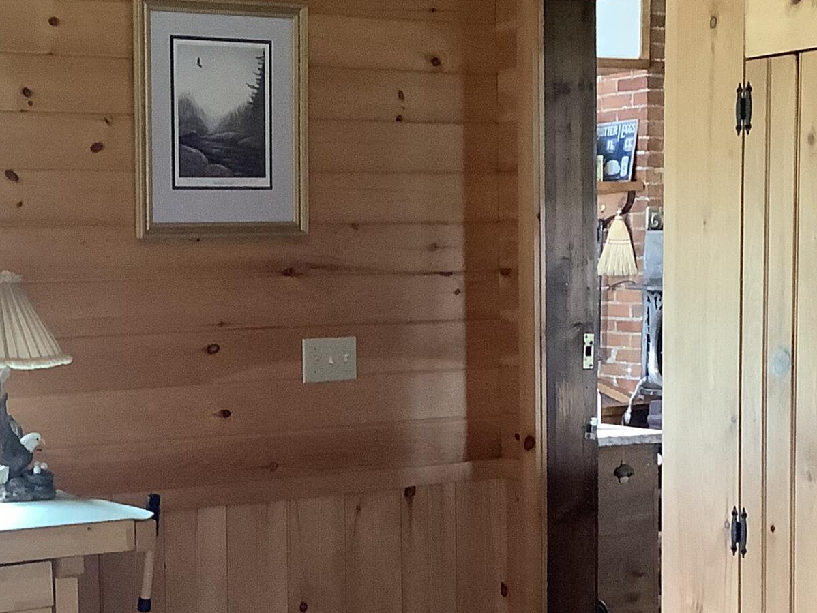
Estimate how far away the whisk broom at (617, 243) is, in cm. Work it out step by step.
Edges: (615, 214), (630, 278)
True span: about 29.9 cm
Span in the image = sqrt((630 - 615)^2 + (278 - 214)^2) = 66 px
Focal length: about 1830 px
Depth = focal length * true span / span in the image = 1830 * 29.9 / 66 = 829.0 cm
